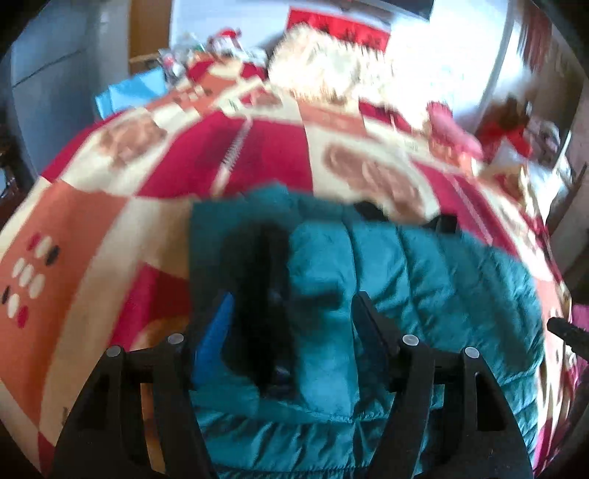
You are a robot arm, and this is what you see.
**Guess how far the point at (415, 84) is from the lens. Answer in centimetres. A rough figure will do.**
About 77 cm.

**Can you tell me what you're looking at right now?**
I see teal fabric bunched up on a patchwork cover of red, cream and orange, with dark gripper fingers in front and assorted items in the blurry background.

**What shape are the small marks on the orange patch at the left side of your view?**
They are rounded ovals, like dots.

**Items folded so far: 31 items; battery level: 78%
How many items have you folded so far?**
31 items

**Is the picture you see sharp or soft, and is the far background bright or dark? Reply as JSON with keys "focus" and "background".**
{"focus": "soft", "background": "bright"}

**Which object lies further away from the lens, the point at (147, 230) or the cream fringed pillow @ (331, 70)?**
The cream fringed pillow @ (331, 70).

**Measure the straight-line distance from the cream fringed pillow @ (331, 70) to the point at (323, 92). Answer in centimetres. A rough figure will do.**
About 11 cm.

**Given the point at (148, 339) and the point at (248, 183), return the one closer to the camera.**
The point at (148, 339).

